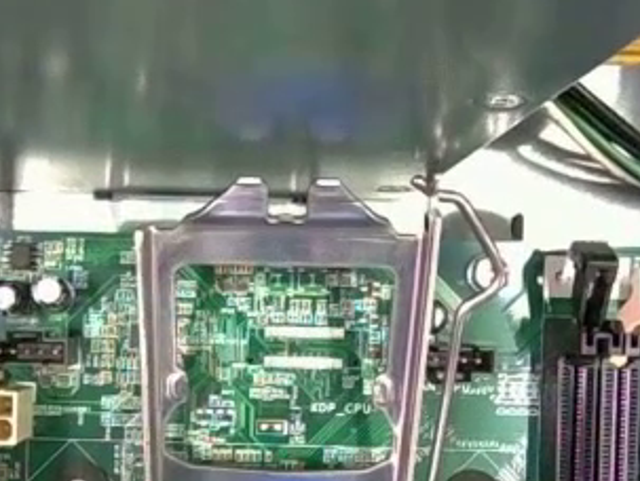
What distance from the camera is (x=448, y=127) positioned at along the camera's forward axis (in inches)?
4.40

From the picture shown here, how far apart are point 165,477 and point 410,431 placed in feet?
0.15

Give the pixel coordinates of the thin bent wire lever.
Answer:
(448, 389)

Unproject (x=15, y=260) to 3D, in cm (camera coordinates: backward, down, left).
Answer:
(-15.4, 0.4, 5.8)

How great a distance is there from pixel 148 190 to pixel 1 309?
0.04m

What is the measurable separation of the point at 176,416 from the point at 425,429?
47 mm

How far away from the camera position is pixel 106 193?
0.16 metres

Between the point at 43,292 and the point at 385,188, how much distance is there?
0.215 ft

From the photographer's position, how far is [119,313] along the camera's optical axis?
6.12 inches

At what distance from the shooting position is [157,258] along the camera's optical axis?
5.22 inches

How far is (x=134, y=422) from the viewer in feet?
0.50

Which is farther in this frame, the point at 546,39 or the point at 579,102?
the point at 579,102

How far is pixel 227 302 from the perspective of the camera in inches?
6.21

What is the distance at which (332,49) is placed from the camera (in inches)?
3.15

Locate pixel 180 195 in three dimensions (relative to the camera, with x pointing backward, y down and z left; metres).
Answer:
(-0.164, -0.009, 0.027)

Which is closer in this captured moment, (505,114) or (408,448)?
(505,114)

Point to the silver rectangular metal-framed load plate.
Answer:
[159, 370]

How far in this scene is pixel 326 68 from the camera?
8.6cm

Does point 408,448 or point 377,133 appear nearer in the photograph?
point 377,133
